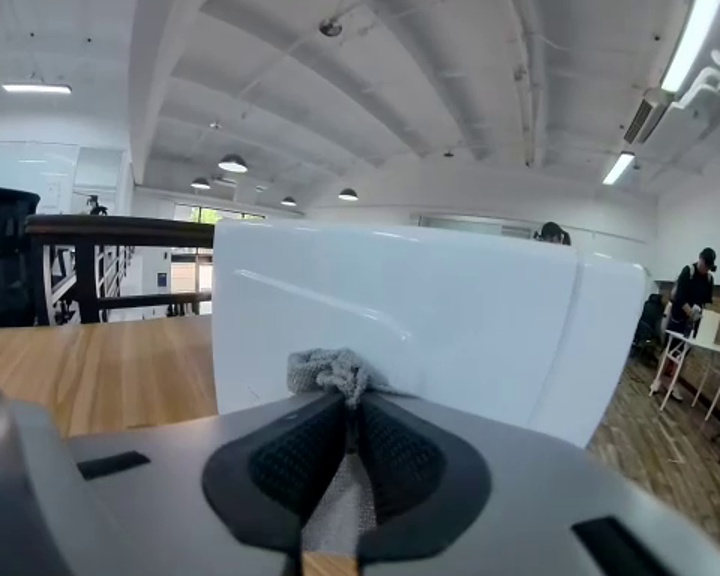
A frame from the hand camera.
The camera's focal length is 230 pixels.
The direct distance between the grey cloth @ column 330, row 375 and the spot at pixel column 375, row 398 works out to 0.03 metres.
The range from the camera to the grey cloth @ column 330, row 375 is 0.11 metres.
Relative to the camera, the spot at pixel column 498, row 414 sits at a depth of 0.08 metres.
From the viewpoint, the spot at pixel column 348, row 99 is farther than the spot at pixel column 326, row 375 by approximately 3.15 metres.
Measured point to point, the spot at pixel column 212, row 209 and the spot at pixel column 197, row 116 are 2.77 metres apart.
